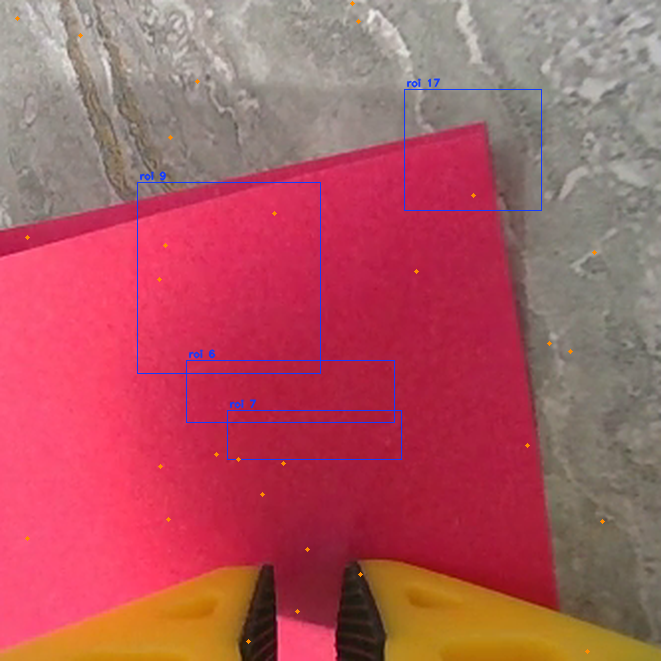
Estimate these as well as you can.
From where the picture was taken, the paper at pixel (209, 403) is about 0.086 m away.
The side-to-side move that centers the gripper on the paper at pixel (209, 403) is 0.012 m to the left.
